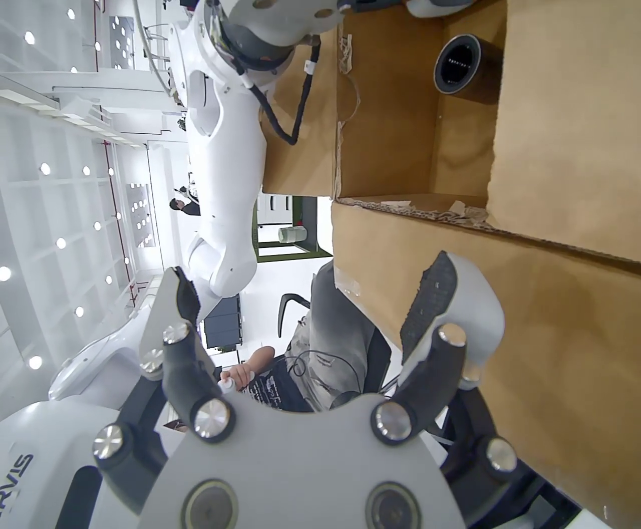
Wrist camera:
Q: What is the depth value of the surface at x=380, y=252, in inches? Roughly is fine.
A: 9 inches
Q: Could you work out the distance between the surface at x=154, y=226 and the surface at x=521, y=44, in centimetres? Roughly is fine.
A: 767 centimetres
